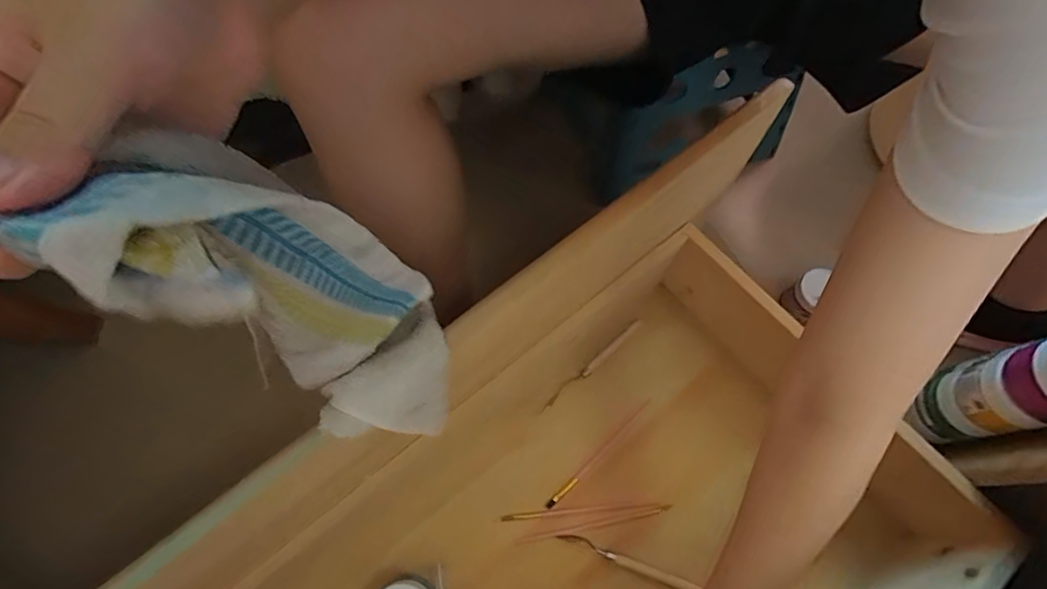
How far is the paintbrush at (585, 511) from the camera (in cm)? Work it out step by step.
Opposite edges: (500, 517), (671, 505)
Actual span across the view ~ 18.6 cm
Apparent span = sqrt((671 - 500)**2 + (517 - 505)**2) = 171 px
Focal length ~ 520 px
Distance from the camera = focal length * actual span / apparent span = 520 * 18.6 / 171 = 56.6 cm
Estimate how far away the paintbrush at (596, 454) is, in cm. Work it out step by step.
Opposite edges: (648, 404), (547, 509)
Actual span across the view ~ 16.4 cm
Apparent span = sqrt((648 - 547)**2 + (509 - 404)**2) = 146 px
Distance from the camera = focal length * actual span / apparent span = 520 * 16.4 / 146 = 58.4 cm
